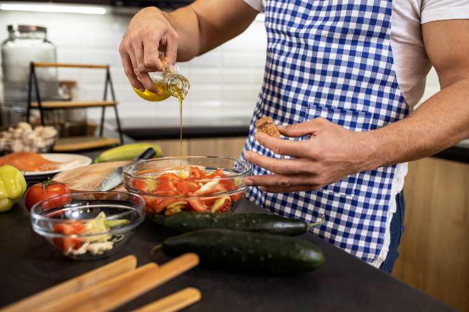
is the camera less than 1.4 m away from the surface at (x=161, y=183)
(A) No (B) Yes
(B)
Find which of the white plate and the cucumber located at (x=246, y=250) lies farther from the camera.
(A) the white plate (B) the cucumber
(A)
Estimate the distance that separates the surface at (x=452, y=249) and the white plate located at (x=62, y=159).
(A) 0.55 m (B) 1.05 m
(B)
